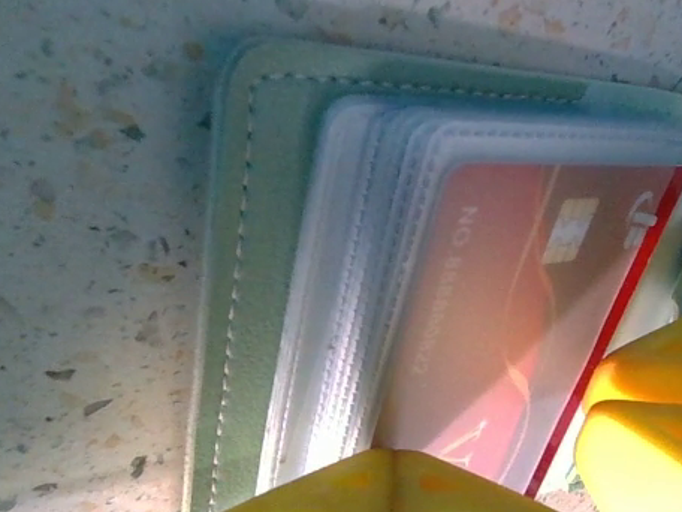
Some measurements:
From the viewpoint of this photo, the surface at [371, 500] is 73 mm away.
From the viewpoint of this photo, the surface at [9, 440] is 77 mm away.
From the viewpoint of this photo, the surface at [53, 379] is 75 mm away.
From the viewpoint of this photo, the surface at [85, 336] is 75 mm away.
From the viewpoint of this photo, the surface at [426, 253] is 75 mm away.
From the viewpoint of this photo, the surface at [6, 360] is 72 mm away.
